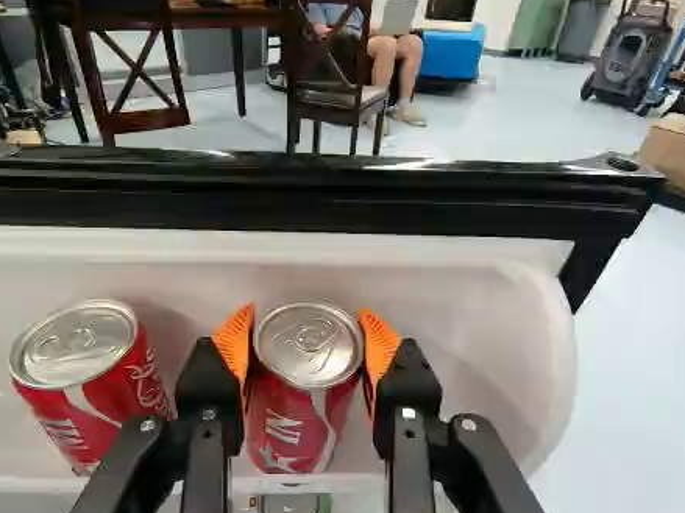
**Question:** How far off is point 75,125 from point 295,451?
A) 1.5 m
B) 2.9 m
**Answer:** B

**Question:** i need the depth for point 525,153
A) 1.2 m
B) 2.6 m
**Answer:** B

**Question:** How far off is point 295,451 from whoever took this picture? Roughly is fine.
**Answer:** 0.2 m

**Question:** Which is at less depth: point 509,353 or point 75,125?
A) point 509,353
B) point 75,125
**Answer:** A

